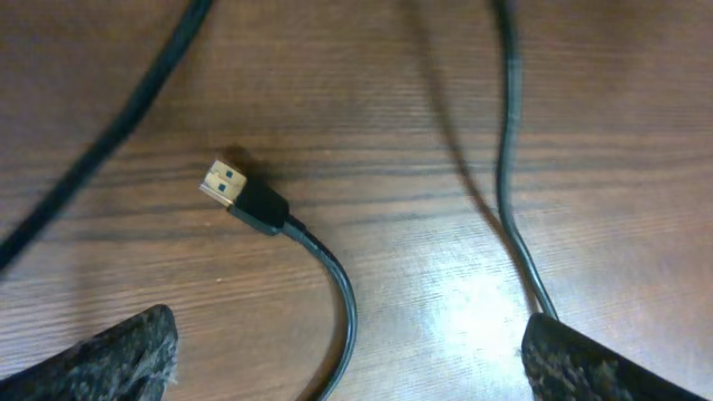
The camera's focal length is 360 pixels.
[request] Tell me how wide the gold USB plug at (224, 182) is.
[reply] Around 0.013 m
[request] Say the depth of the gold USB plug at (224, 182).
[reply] Around 0.129 m
